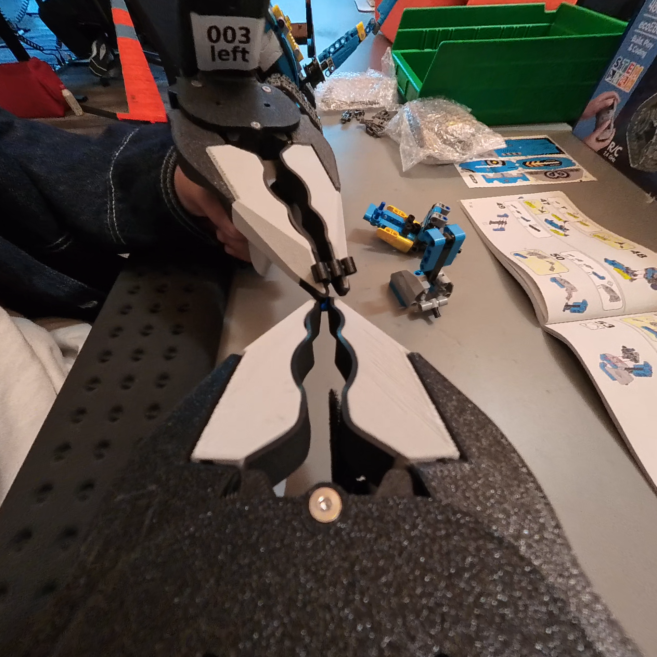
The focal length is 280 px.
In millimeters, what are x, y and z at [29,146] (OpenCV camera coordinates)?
(-244, -148, 225)

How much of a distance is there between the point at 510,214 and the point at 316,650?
38.9cm

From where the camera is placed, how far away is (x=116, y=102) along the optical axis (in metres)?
2.24

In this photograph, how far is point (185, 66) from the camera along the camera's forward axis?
0.17m

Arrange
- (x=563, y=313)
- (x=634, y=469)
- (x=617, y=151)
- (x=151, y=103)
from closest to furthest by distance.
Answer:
(x=634, y=469) < (x=563, y=313) < (x=617, y=151) < (x=151, y=103)

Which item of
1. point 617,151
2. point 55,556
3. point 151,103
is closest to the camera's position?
point 55,556

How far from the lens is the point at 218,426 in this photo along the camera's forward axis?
0.07 meters

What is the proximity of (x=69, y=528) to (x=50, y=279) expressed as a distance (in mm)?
213

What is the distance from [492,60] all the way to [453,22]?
206mm

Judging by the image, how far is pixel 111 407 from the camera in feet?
0.59

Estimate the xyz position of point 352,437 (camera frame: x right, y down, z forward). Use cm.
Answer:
(0.6, 2.8, 7.0)

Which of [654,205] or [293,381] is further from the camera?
[654,205]

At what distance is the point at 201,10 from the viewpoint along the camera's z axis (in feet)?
0.46

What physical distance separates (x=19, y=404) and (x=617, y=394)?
0.42 m

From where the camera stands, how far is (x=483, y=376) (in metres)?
0.21

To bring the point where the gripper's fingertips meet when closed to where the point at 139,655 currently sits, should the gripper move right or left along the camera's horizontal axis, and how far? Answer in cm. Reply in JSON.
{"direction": "left", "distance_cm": 2.4}

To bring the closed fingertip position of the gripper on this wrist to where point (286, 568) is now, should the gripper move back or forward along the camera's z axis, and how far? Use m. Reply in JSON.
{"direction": "back", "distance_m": 0.109}

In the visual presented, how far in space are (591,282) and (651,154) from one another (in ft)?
0.82

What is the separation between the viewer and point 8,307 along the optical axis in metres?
0.26

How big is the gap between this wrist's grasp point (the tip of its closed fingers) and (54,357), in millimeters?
256

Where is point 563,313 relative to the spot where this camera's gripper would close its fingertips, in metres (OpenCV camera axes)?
(0.196, 0.002, 0.077)

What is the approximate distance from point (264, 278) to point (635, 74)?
0.51 meters

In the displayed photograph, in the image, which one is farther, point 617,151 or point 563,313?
point 617,151

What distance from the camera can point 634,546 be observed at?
0.504 feet

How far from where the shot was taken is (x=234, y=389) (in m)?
0.08

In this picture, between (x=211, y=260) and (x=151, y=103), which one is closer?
(x=211, y=260)

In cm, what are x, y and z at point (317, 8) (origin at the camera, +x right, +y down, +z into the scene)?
(-3.8, -114.4, 98.4)
